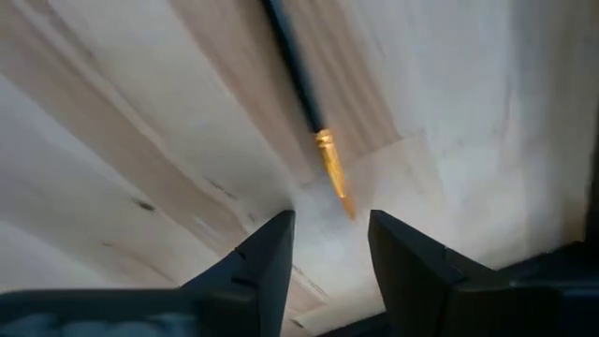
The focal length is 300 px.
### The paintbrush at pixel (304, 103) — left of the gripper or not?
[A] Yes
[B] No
A

